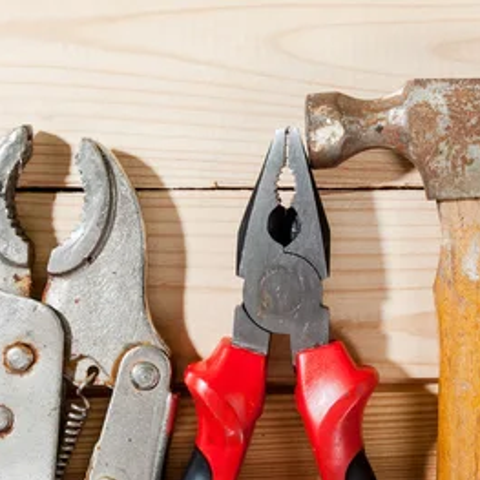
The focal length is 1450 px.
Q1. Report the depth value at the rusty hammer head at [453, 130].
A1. 19.6 inches

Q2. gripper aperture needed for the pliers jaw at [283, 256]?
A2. 1.2 inches

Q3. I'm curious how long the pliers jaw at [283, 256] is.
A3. 3.1 inches

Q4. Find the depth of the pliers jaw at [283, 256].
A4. 19.7 inches

